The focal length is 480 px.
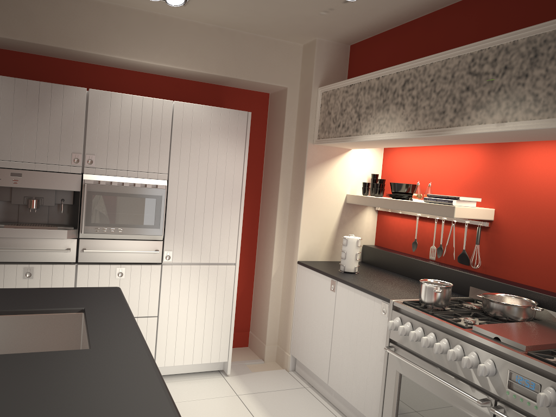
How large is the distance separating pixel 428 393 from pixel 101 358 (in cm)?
193

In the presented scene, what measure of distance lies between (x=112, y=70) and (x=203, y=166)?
1270mm

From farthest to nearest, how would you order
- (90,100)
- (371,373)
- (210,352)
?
(210,352)
(90,100)
(371,373)

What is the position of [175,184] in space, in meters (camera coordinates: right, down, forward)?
(-0.81, -0.16, 3.82)

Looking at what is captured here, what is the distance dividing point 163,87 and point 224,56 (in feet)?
2.18

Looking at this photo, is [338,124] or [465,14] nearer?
[465,14]

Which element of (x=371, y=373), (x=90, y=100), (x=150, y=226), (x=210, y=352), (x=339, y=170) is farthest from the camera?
(x=339, y=170)

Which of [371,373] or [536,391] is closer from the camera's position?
[536,391]

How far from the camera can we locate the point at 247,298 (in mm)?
4949

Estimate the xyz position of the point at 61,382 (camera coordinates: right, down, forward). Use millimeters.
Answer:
(-677, 553, 1506)

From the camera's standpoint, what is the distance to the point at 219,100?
183 inches

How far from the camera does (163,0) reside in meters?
3.63

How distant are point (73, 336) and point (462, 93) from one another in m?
2.44

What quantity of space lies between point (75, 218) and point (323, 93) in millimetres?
2296

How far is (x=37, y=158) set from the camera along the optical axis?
340cm

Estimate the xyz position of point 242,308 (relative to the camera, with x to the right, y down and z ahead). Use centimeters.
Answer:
(-36, 105, 494)

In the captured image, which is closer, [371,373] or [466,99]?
[466,99]

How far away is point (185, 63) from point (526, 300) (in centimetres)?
312

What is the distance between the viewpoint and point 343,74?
173 inches

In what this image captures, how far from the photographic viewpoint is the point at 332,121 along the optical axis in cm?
407

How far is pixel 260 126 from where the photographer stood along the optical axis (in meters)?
4.85

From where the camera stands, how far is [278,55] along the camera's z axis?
4407 millimetres

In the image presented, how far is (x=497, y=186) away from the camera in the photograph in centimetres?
342
